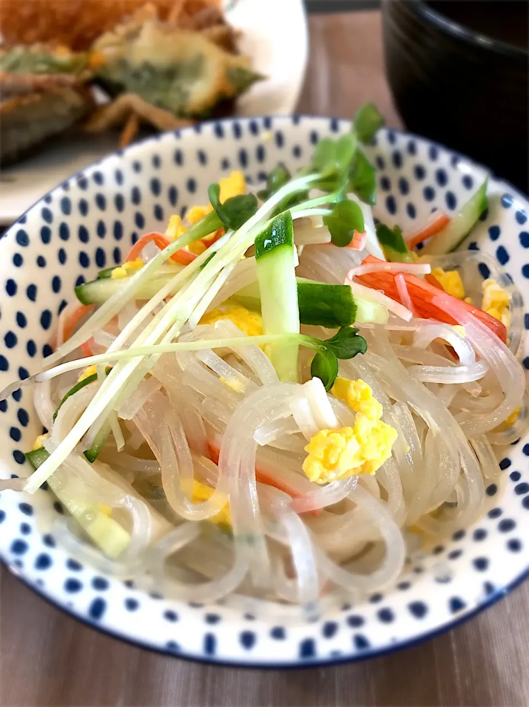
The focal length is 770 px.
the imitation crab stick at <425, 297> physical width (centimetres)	0.7
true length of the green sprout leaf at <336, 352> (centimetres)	1.3
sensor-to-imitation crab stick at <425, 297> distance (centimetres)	16.6
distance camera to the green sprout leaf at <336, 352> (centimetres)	15.1
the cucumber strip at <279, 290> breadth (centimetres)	0.7
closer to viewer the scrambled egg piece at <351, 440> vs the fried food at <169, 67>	scrambled egg piece
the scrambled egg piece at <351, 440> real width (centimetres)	1.8
